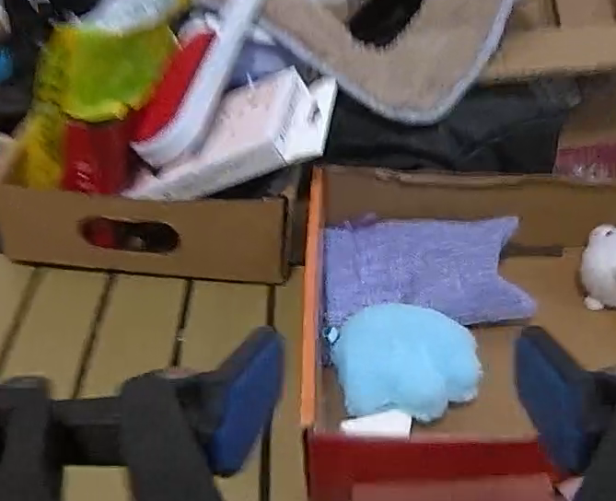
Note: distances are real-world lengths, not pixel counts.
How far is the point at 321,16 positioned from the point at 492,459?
1.373 ft

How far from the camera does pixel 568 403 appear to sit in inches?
3.75

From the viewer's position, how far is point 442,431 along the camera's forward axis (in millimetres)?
384

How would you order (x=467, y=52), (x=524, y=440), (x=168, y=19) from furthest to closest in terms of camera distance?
(x=467, y=52), (x=168, y=19), (x=524, y=440)

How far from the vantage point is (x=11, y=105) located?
2.007 feet

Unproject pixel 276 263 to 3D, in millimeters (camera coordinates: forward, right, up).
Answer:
(479, -22, -9)

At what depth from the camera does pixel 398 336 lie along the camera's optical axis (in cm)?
39.7

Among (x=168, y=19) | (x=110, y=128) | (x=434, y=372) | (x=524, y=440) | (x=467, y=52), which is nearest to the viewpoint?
(x=524, y=440)

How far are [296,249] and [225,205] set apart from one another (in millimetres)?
74

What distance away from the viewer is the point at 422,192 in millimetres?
484

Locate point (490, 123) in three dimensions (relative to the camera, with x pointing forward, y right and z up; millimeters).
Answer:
(518, 142, 98)

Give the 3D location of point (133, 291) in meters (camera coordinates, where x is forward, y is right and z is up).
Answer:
(0.482, -0.125, -0.031)

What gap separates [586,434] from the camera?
8.8 cm

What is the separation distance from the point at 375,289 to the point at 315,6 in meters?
0.285

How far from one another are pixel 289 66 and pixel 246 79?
4.5 cm

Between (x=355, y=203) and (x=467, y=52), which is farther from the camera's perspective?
(x=467, y=52)

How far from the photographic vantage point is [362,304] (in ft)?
1.457

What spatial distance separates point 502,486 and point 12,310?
34.4cm

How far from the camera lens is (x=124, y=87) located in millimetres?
457

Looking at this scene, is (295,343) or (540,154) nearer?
(295,343)

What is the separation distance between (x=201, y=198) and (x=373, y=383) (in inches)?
7.03

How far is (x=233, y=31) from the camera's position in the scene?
522mm

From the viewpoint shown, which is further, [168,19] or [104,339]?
[168,19]
